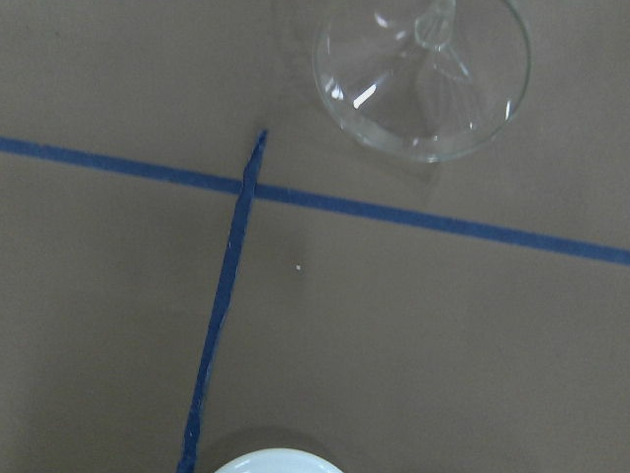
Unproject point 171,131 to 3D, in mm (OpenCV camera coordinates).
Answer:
(-95, -70, 306)

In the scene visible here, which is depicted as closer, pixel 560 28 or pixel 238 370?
pixel 238 370

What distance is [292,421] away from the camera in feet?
0.91

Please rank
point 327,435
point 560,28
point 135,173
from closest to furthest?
point 327,435, point 135,173, point 560,28

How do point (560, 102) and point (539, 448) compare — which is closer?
point (539, 448)

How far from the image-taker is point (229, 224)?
0.30 meters

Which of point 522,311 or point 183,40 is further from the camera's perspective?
point 183,40

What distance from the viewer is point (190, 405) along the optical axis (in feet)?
0.91

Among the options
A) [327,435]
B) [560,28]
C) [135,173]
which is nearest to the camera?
[327,435]

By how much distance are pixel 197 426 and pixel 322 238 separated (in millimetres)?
137

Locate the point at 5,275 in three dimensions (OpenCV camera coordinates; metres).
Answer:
(-0.194, 0.024, 0.287)

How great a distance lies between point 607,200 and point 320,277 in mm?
198

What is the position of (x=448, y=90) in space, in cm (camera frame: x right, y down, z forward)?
(9.2, -10.0, 31.7)

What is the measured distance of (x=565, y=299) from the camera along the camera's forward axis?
293 mm

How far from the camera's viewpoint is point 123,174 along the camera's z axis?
0.30 meters

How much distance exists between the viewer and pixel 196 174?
0.30 metres

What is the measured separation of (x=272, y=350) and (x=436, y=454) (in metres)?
0.12

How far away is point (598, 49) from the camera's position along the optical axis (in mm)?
327

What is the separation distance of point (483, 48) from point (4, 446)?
401 millimetres

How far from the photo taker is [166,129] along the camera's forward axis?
1.004ft

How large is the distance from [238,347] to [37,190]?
0.17 meters

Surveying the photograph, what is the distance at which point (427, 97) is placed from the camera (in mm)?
316

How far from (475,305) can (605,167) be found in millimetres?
132
